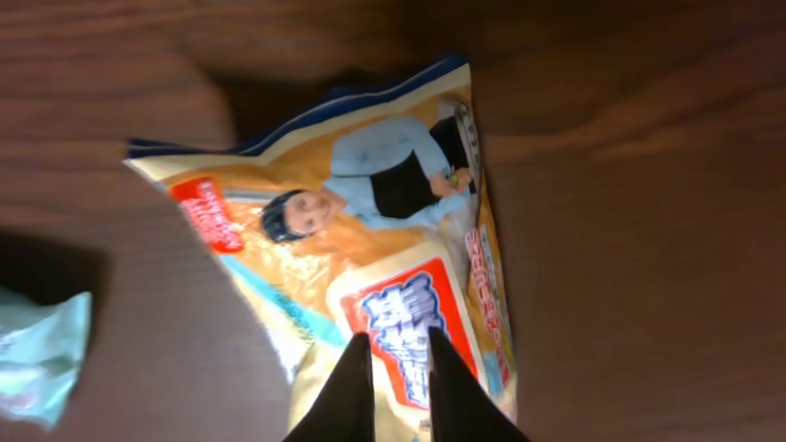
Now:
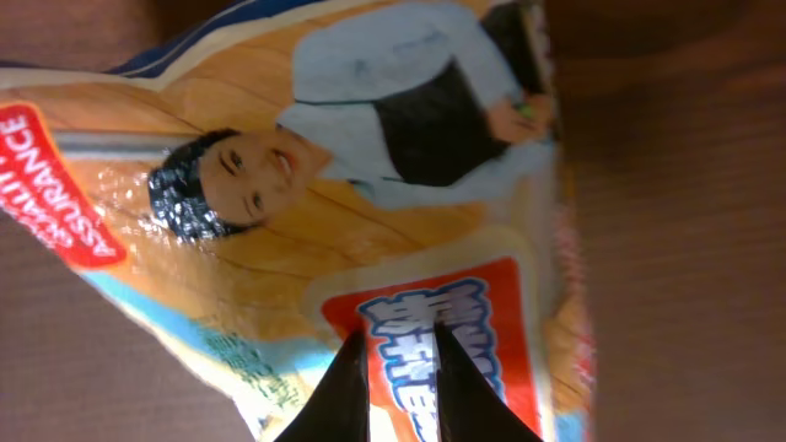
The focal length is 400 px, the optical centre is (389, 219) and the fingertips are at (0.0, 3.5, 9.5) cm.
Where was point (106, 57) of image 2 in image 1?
[203, 133]
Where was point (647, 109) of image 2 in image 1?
[545, 168]
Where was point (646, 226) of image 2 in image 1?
[549, 242]
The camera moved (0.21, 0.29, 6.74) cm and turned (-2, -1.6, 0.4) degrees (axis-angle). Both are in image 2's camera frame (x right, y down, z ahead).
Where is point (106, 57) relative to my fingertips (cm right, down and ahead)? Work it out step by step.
Match in image 1: (203, 133)
Lens distortion: small
With the camera's turn undone = (203, 133) rotated by (2, 1.6, -0.4) degrees = (214, 121)
Parallax in x = 214 - 106 = 108 px
Pixels from centre = 214 - 389 = -175 px
Depth = (focal length · move right - pixels from centre · move ahead) / parallax = (400 · 0.21 - (-175) · 6.74) / 108 = (84 - (-1179.5)) / 108 = 1263.5 / 108 = 11.7 cm
Right of the camera = (x - centre x) · depth / focal length = (106 - 389) · 11.7 / 400 = -8.3 cm
Down from the camera = (y - centre y) · depth / focal length = (57 - 219) · 11.7 / 400 = -4.7 cm
From the fingertips = (right, down, depth) - fingertips = (-8.3, -4.7, 11.7) - (0.0, 3.5, 9.5) = (-8.3, -8.2, 2.2) cm
Between the fingers? no
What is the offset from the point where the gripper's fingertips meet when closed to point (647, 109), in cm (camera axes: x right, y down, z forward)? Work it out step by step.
Match in image 1: (545, 168)
Lens distortion: small
With the camera's turn undone = (545, 168) rotated by (2, 1.6, -0.4) degrees = (558, 152)
Parallax in x = 558 - 647 = -89 px
Pixels from centre = 558 - 389 = 169 px
Depth = (focal length · move right - pixels from centre · move ahead) / parallax = (400 · 0.21 - 169 · 6.74) / (-89) = (84 - 1139.06) / (-89) = -1055.06 / (-89) = 11.9 cm
Right of the camera = (x - centre x) · depth / focal length = (647 - 389) · 11.9 / 400 = 7.7 cm
Down from the camera = (y - centre y) · depth / focal length = (109 - 219) · 11.9 / 400 = -3.3 cm
From the fingertips = (right, down, depth) - fingertips = (7.7, -3.3, 11.9) - (0.0, 3.5, 9.5) = (7.7, -6.8, 2.4) cm
Between the fingers? no
